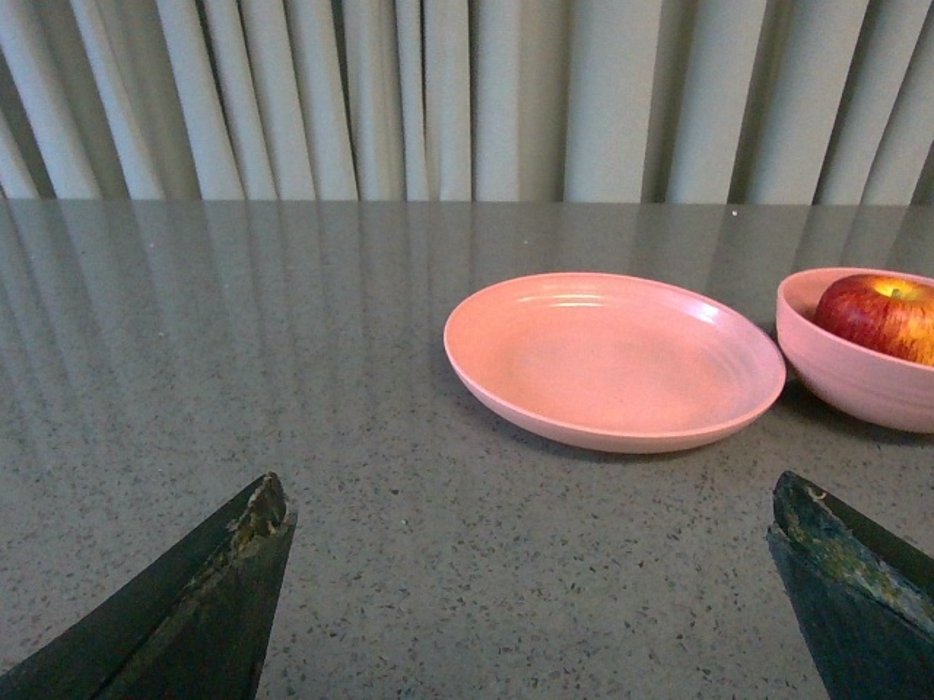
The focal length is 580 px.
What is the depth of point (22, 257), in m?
0.546
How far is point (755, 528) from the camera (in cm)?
25.0
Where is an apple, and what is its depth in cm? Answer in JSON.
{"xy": [883, 312], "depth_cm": 30.3}
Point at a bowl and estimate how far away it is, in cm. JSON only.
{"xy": [883, 390], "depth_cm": 27.4}
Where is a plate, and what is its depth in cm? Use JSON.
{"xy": [610, 363], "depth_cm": 36.3}
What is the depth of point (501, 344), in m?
0.376
